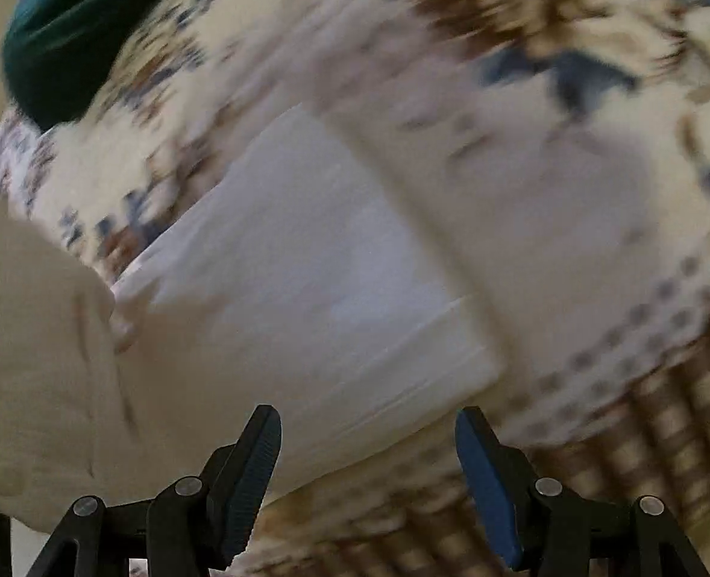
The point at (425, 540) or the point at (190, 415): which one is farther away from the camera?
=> point at (190, 415)
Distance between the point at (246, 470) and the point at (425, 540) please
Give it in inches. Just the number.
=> 7.4
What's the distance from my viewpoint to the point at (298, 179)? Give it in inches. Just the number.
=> 9.3
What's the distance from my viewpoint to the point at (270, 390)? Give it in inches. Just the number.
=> 9.6
